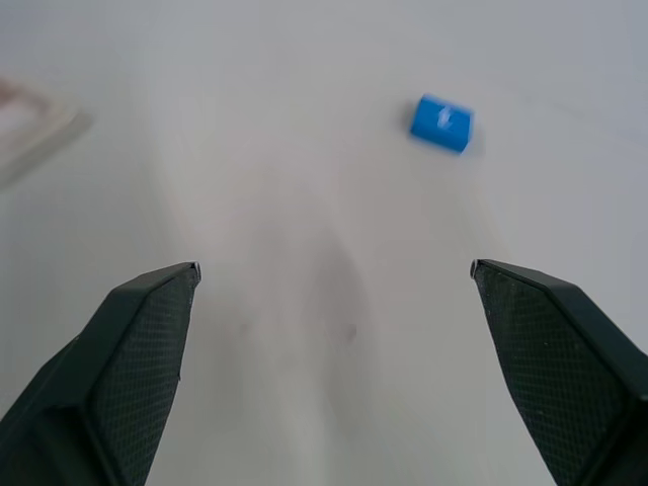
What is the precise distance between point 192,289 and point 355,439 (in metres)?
0.069

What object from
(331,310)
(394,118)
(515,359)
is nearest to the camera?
(515,359)

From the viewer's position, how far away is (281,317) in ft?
0.471

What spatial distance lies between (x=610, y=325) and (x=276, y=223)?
0.395 ft

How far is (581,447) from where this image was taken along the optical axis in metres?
0.063

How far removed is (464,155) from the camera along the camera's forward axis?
0.201 metres

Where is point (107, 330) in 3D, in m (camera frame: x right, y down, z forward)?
(-0.034, 0.014, 0.064)

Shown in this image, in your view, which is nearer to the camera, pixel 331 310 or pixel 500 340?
pixel 500 340

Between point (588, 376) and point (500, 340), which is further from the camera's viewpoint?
point (500, 340)

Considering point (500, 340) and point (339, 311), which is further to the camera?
point (339, 311)

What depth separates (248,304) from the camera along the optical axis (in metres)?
0.144

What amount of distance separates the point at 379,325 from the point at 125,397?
0.099 m

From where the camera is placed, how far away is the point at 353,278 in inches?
6.13

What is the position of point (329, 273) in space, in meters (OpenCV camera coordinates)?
(0.004, 0.012, 0.156)

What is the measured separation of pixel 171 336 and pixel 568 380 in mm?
75

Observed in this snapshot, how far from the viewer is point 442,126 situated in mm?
198

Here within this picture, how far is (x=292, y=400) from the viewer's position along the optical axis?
128mm

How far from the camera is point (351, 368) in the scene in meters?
0.137

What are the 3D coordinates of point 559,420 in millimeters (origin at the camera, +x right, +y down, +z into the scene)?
(42, 31, 68)

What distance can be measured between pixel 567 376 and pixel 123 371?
0.073 m

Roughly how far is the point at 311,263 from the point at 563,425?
0.103 m

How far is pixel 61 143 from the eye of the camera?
0.167 meters

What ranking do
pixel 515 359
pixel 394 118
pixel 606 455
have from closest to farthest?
pixel 606 455
pixel 515 359
pixel 394 118
